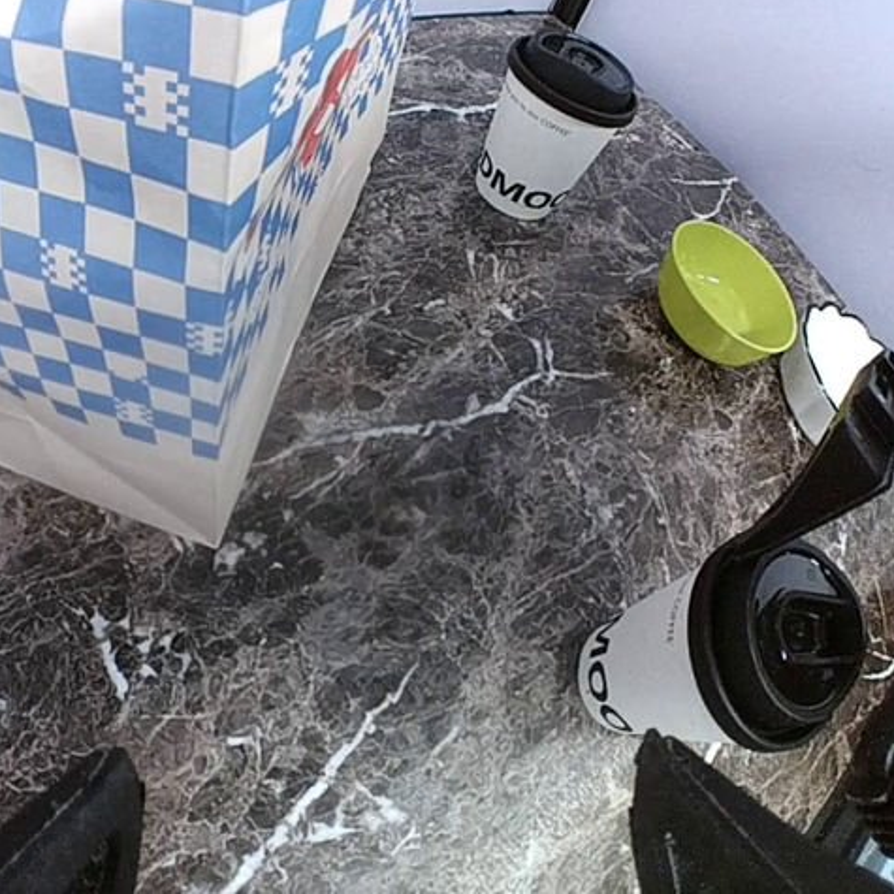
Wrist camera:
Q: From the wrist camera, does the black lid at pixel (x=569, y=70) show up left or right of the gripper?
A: right
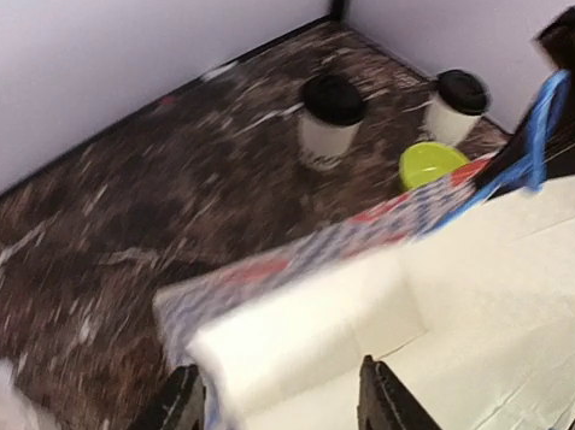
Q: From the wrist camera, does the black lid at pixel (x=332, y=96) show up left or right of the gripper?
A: right
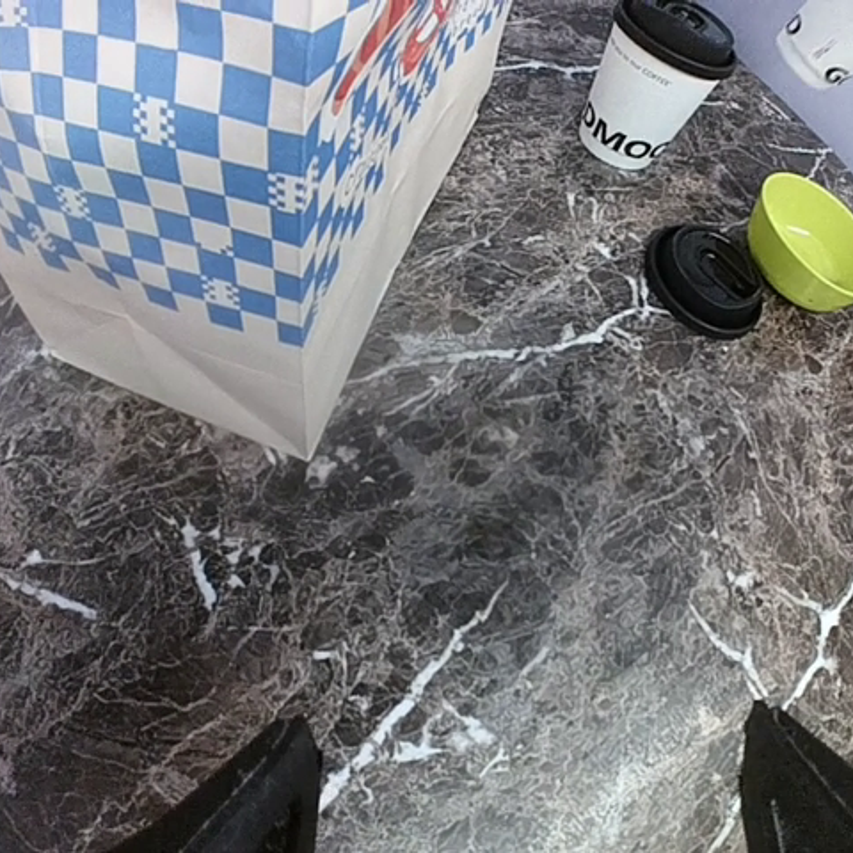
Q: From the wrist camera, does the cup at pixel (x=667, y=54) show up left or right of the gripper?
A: right
